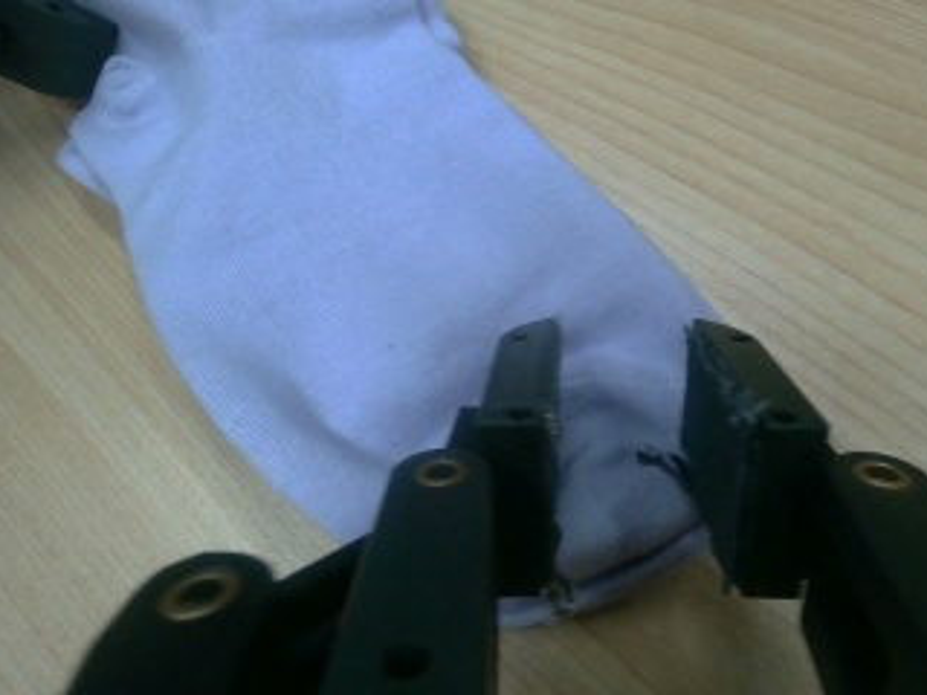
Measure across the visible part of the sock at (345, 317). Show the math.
Actual size: about 8.1 cm
Edge pixels: (223, 428), (543, 139)
Apparent size = sqrt((543 - 223)^2 + (428 - 139)^2) = 431 px
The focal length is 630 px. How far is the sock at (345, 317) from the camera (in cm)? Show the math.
Distance = focal length * actual size / apparent size = 630 * 8.1 / 431 = 11.8 cm
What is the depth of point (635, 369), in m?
0.10
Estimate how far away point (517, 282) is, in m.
0.11
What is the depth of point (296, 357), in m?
0.10
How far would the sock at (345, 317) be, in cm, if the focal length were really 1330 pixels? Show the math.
Distance = focal length * actual size / apparent size = 1330 * 8.1 / 431 = 25.0 cm
